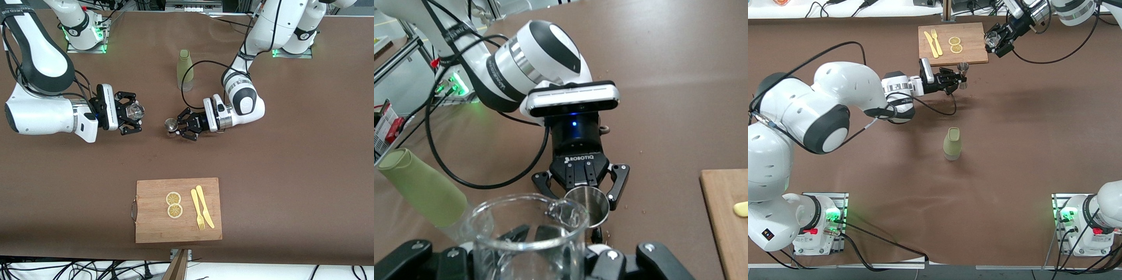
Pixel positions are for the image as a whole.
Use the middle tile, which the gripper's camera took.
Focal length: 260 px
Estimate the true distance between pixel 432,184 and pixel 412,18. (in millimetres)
287 millimeters
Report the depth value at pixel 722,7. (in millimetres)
878 millimeters
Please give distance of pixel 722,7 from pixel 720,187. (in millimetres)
751 millimeters
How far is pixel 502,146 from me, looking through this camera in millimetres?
675 millimeters
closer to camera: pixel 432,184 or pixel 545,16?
pixel 432,184
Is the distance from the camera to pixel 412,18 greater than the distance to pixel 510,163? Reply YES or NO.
NO
